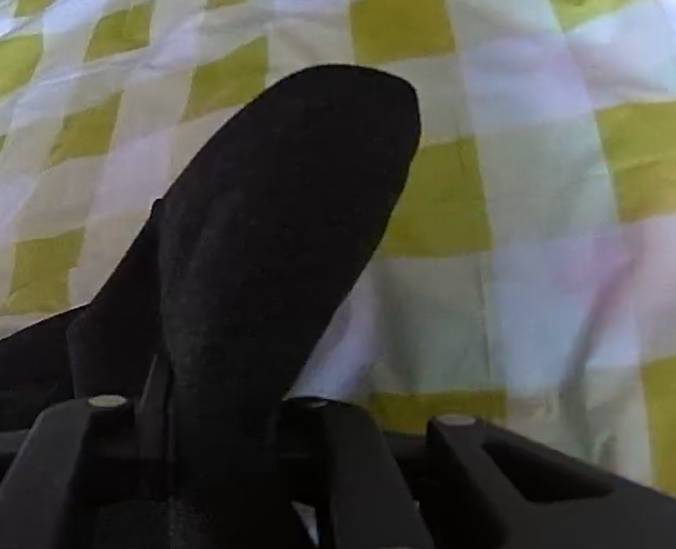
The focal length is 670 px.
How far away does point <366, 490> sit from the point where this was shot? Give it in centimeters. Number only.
7.5

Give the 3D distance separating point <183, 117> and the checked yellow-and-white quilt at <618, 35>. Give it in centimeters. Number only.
24.9

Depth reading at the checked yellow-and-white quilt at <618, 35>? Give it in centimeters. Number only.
30.4

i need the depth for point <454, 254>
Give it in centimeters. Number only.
28.6

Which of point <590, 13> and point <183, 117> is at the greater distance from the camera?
point <183, 117>

